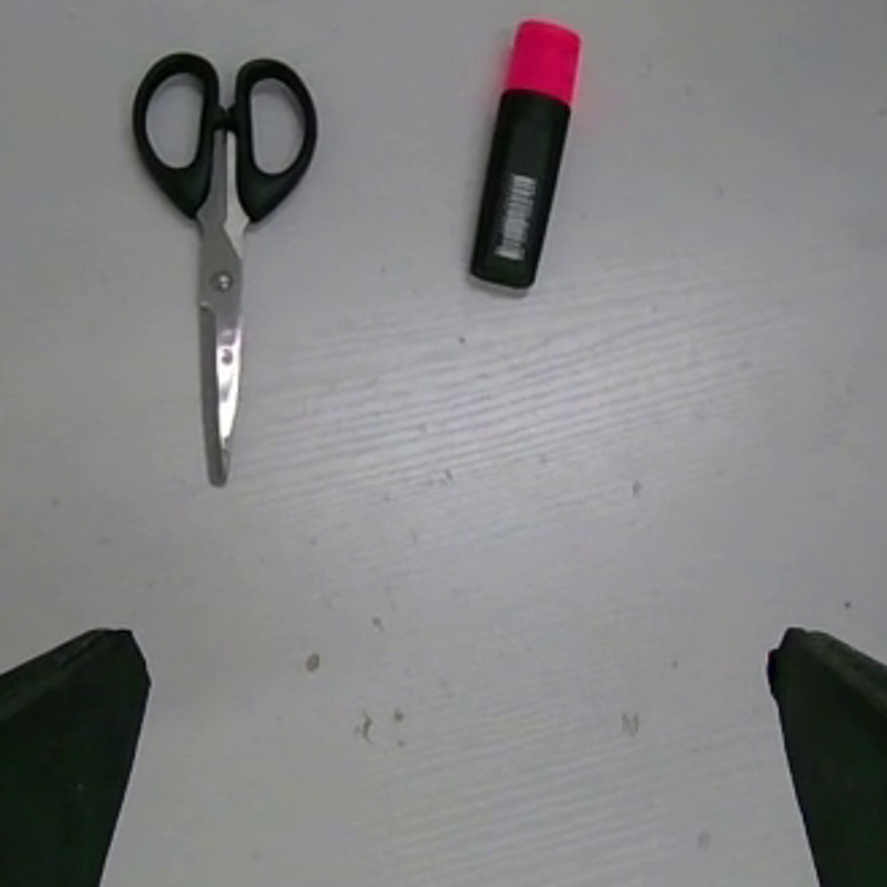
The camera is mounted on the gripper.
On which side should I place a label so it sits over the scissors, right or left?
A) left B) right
A

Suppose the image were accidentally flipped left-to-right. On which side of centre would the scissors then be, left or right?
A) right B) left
A

